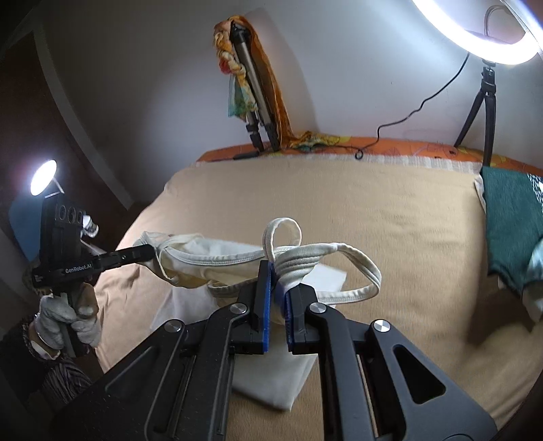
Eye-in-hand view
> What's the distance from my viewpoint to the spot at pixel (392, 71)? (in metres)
0.273 metres
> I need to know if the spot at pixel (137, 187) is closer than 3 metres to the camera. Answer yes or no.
yes
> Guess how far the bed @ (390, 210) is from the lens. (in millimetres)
254 millimetres
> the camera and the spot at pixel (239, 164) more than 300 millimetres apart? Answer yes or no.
yes
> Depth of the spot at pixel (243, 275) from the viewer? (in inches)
5.8 inches
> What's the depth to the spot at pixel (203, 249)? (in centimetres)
20.6 centimetres
